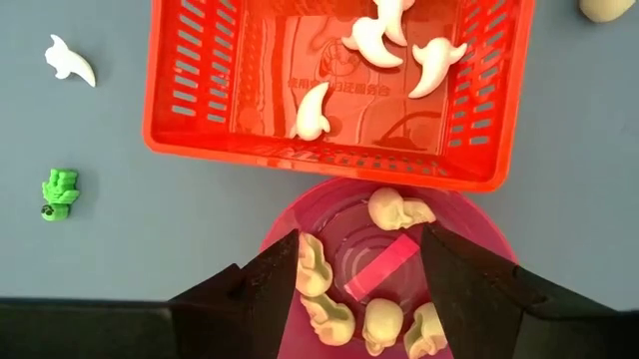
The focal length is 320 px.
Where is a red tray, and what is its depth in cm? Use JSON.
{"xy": [200, 90], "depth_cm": 17.0}
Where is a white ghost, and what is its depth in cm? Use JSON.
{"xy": [69, 60], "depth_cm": 21.1}
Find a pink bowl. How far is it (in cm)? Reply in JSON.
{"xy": [469, 215], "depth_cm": 16.0}
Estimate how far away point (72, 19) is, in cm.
21.9
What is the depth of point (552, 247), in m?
0.176
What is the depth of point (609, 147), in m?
0.168
